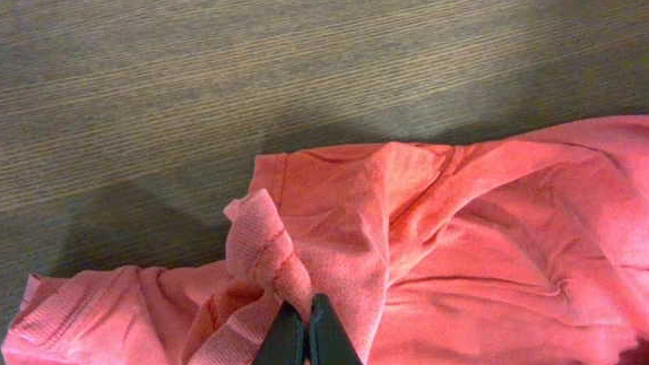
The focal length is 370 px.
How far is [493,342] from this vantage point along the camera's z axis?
249 millimetres

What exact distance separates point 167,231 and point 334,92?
0.14 m

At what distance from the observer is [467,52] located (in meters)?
0.26

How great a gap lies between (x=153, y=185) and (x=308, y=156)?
0.10m

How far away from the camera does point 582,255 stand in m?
0.26

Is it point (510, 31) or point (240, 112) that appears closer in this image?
point (240, 112)

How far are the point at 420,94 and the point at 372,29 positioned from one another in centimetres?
5.4

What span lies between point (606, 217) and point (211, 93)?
27.9 cm

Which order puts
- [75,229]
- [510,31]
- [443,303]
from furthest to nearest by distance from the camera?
[510,31] > [443,303] > [75,229]

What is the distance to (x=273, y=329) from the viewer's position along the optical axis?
0.07 metres

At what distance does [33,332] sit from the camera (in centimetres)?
16.6

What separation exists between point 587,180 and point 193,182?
0.27 metres

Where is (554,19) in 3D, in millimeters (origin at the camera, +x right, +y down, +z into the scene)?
(171, -121, 277)

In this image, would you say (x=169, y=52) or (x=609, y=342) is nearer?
(x=169, y=52)

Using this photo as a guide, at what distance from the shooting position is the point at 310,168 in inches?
8.97

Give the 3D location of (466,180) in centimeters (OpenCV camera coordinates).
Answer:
(9.1, -0.1, 23.8)

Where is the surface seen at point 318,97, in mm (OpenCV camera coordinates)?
(-4, -55, 239)

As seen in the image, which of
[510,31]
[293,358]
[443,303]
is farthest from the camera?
[510,31]

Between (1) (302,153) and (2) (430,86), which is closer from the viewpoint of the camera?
(1) (302,153)

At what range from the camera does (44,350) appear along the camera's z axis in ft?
0.56

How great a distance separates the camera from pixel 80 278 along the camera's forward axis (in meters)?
0.18

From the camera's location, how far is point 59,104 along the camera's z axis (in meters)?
0.21

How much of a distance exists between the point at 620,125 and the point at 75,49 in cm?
36.3
